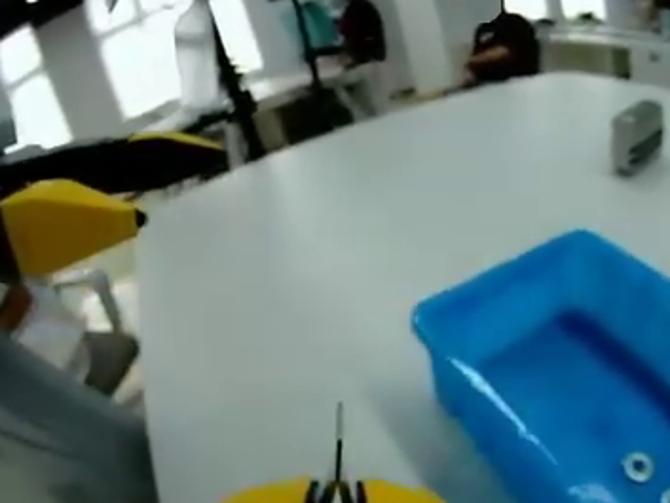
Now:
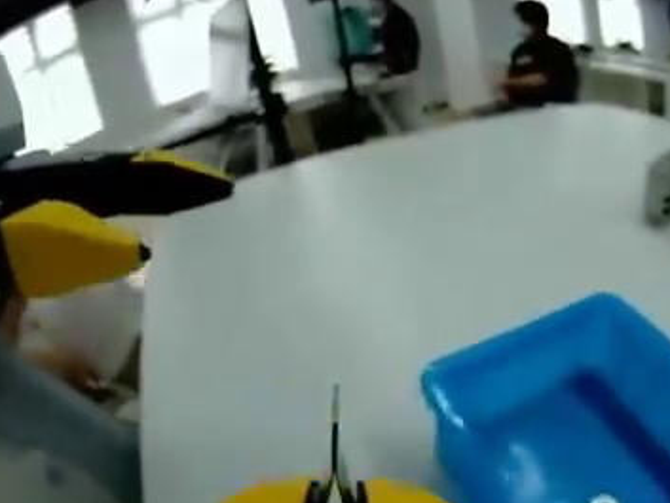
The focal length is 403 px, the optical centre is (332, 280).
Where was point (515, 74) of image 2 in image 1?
[478, 52]
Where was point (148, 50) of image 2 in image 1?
[113, 63]
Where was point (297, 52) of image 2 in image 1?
[260, 51]
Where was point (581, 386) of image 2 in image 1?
[569, 324]
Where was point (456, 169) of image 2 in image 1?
[427, 144]
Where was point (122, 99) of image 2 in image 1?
[90, 115]
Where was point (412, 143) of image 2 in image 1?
[382, 124]
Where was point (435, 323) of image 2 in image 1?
[420, 282]
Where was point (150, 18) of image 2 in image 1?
[112, 31]
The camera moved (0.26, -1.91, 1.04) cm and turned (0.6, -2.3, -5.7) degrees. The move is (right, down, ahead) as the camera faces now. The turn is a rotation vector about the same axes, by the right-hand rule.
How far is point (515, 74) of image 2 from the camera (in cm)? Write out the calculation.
Match in image 1: (478, 52)
Lens distortion: too large to triangulate
Depth ≈ 179.6 cm
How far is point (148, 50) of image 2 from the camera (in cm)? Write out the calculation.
Match in image 1: (113, 63)
Lens distortion: too large to triangulate
Depth ≈ 309.5 cm
